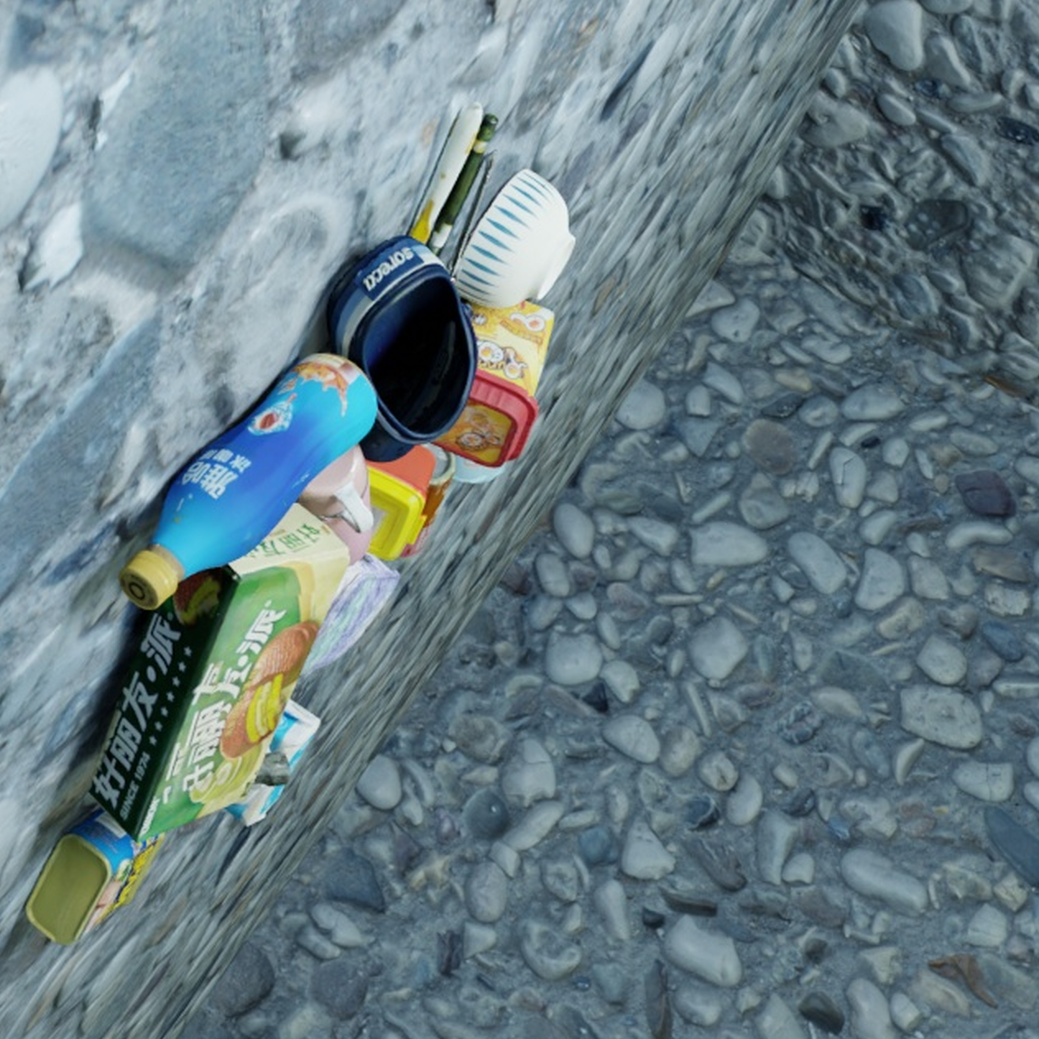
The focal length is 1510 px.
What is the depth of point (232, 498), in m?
0.884
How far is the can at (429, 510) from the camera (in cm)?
150.9
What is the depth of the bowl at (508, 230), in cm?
124.6
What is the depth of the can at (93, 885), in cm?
120.6
